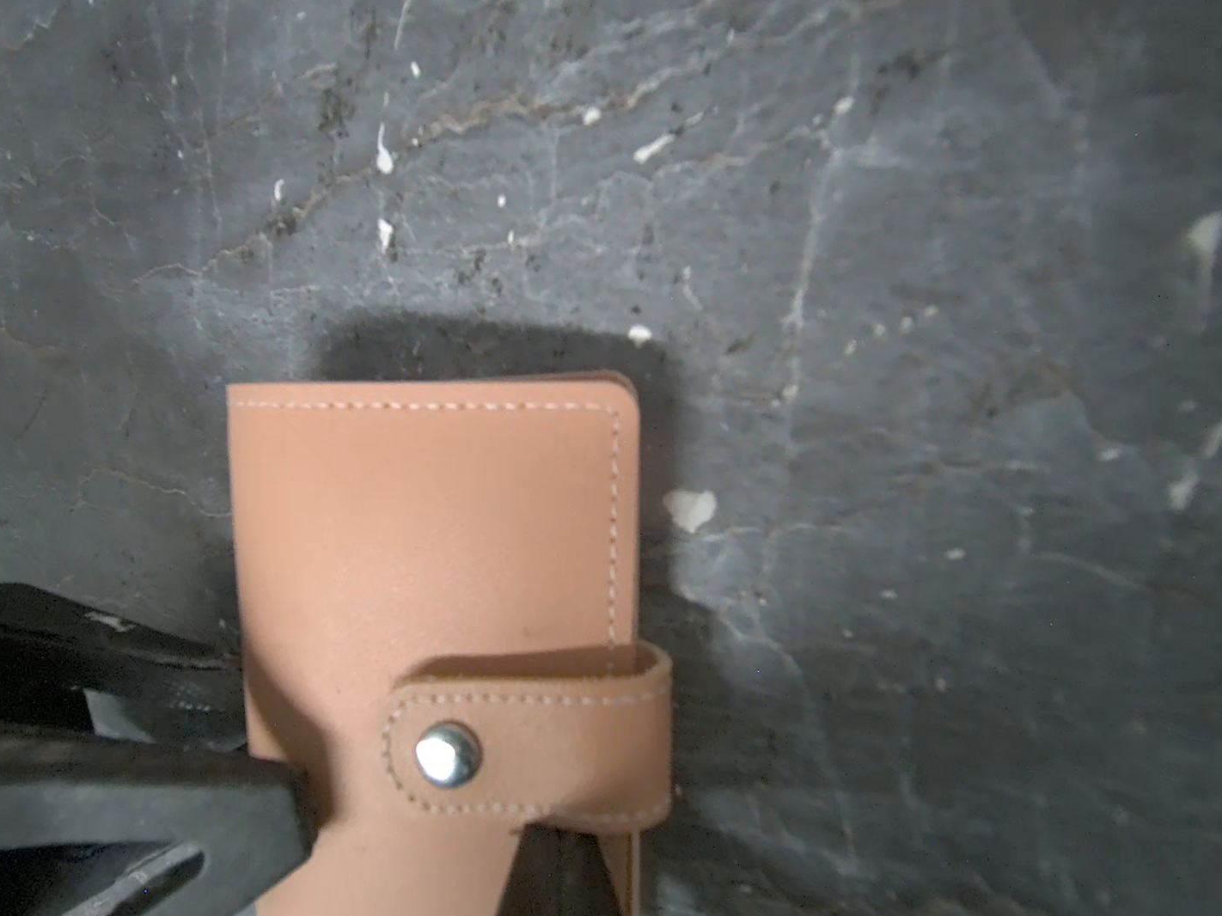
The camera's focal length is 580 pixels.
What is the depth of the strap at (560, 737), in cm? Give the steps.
Physical size ≈ 4.4 cm
Edges: (382, 737), (669, 737)
Size in pixels = 669 − 382 = 287 px
Distance = focal length × physical size ÷ size in pixels = 580 × 4.4 ÷ 287 = 8.9 cm
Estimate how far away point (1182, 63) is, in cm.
6.4
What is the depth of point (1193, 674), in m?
0.07
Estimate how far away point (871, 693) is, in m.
0.09
